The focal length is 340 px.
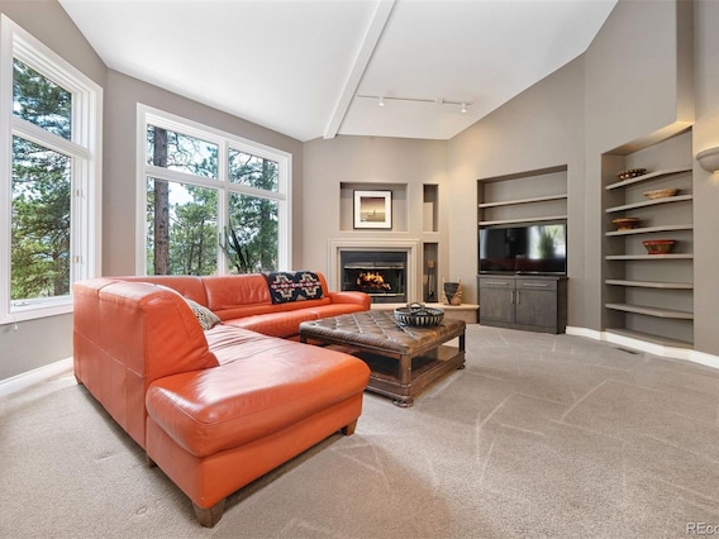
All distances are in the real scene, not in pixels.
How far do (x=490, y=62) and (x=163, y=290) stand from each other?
4.38 meters

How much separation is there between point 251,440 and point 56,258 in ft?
9.60

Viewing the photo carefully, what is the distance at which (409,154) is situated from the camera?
5803 mm

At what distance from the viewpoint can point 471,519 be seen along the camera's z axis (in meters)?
1.19

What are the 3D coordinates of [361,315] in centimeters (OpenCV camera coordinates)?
(2, 44, 318)

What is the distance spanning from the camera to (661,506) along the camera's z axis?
49.1 inches

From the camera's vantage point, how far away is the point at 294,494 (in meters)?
1.32

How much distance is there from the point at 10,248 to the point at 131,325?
1.87m

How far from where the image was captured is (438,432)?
1.81m

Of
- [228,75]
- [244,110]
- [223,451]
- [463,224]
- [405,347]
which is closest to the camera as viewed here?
[223,451]

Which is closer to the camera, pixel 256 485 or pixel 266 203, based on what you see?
pixel 256 485

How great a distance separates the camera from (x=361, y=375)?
1.69 meters

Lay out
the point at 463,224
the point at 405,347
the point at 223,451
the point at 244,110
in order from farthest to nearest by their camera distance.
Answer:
the point at 463,224, the point at 244,110, the point at 405,347, the point at 223,451

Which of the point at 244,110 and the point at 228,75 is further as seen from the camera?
the point at 244,110

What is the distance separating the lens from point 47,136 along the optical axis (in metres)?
2.76

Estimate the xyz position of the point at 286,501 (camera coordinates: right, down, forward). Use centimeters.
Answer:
(-28, 88, 128)

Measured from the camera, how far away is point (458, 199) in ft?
18.4

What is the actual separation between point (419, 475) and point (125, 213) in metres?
3.80

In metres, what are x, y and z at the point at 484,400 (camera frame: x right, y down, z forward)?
(0.83, 0.87, 2.23)

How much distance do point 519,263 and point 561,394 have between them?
2863mm

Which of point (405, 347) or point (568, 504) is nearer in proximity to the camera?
point (568, 504)

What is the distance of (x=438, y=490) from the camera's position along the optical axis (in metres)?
1.34

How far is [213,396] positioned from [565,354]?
339 cm
